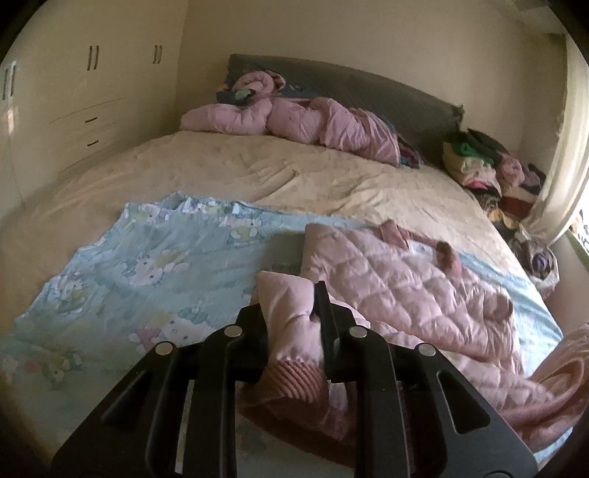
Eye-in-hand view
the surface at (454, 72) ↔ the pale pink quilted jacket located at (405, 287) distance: 90 in
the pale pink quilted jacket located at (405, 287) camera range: 12 in
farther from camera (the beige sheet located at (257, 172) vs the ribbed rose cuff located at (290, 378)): the beige sheet
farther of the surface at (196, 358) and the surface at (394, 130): the surface at (394, 130)
